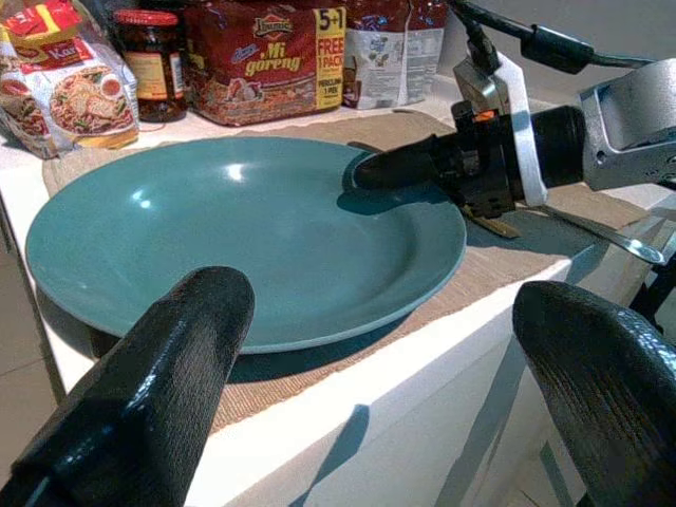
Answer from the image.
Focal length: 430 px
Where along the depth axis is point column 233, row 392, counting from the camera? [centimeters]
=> 17.5 cm
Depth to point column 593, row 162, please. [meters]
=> 0.242 m
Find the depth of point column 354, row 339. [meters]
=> 0.206 m
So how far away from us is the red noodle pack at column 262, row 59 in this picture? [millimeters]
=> 460 mm
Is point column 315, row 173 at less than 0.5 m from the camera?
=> yes
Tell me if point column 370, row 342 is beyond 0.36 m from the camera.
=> no
